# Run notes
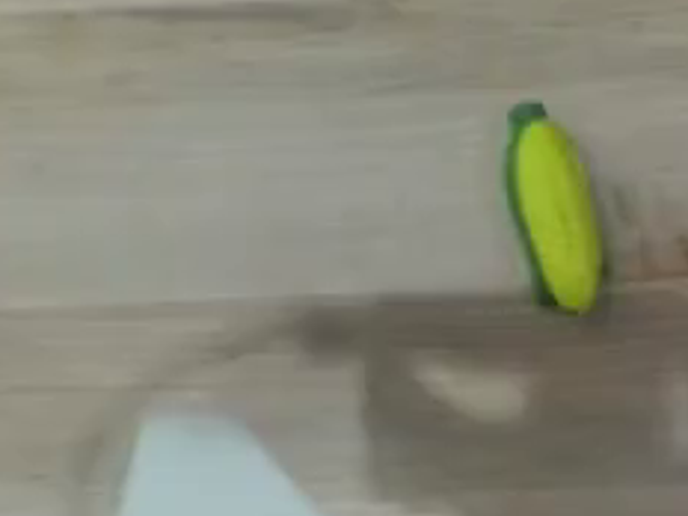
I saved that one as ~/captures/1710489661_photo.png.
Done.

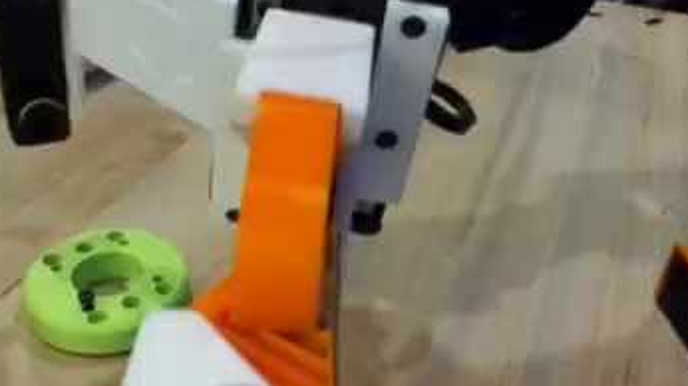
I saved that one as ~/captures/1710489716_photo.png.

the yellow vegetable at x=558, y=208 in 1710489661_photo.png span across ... 1.4 inches.
